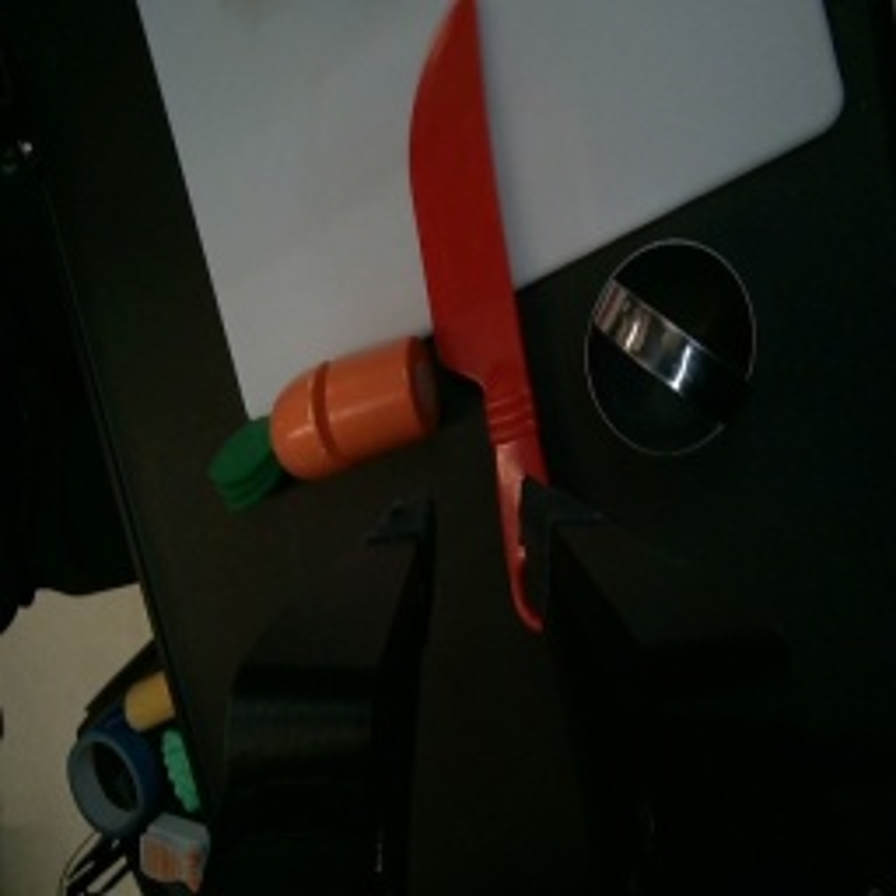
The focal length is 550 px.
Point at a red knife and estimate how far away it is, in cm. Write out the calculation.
Position in the image: (453, 173)
Edges: (435, 324), (515, 312)
Apparent span = √((515 - 435)² + (324 - 312)²) = 81 px
Physical span ≈ 3.5 cm
Depth = focal length × physical span / apparent span = 550 × 3.5 / 81 = 23.8 cm
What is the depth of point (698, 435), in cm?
18.4
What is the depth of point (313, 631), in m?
0.082
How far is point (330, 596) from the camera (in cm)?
9.2
